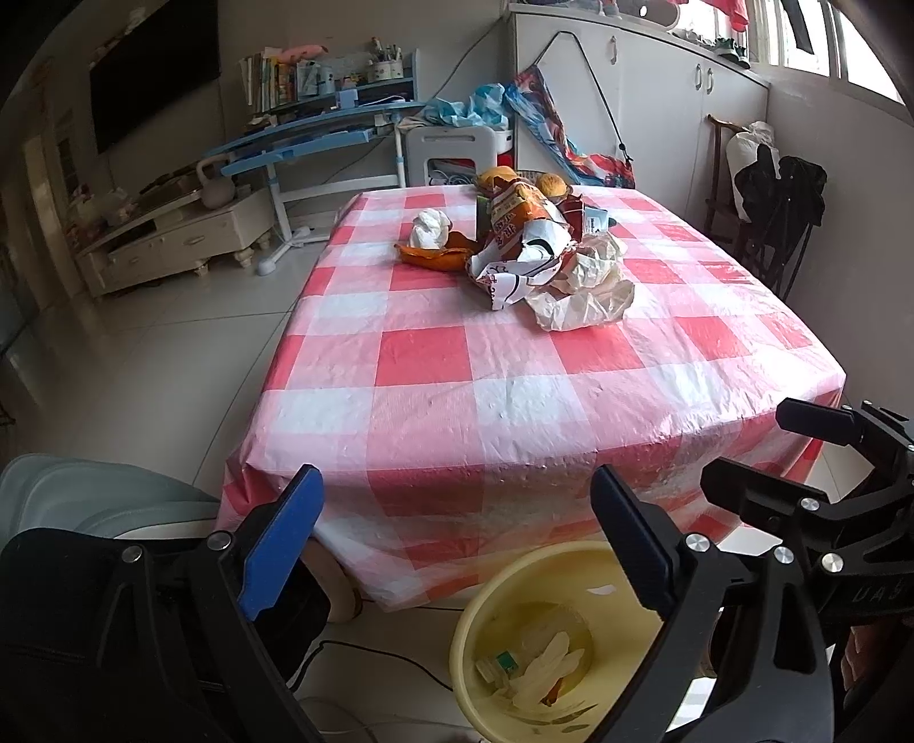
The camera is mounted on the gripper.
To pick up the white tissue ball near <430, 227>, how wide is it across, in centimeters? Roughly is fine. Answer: approx. 4 centimeters
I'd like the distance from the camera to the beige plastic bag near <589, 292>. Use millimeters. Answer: approx. 217 millimeters
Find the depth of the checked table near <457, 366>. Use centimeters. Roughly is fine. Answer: approx. 21 centimeters
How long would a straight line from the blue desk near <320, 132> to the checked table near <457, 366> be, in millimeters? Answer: approx. 1132 millimeters
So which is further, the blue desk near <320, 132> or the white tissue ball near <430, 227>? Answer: the blue desk
